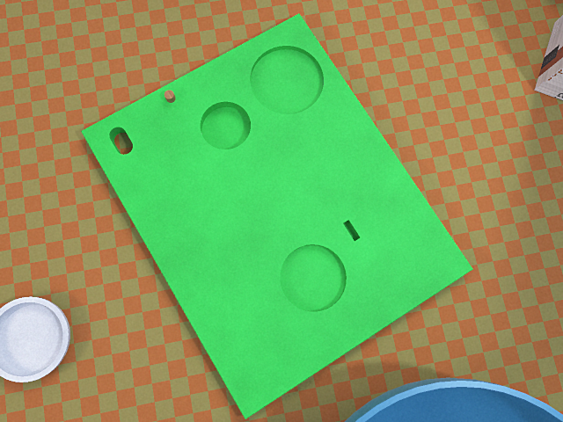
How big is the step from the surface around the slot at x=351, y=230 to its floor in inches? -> ~0.3 inches.
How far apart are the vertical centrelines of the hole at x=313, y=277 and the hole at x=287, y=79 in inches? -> ~5.4 inches.
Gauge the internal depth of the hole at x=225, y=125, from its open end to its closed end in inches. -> ~0.4 inches.
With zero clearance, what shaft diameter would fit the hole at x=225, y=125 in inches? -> ~1.4 inches.
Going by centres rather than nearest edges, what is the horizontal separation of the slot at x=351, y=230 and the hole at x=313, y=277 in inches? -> ~1.6 inches.
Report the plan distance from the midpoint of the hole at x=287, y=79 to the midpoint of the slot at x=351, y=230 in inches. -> ~4.5 inches.
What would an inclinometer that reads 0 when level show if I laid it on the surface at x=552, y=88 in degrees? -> ~90°.
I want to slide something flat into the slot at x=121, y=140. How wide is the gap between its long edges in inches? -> ~0.4 inches.
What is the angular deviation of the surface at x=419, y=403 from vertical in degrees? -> ~46°.
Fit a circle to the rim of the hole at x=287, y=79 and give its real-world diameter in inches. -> ~2.0 inches.
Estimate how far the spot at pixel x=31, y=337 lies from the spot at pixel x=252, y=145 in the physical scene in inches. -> ~7.4 inches.
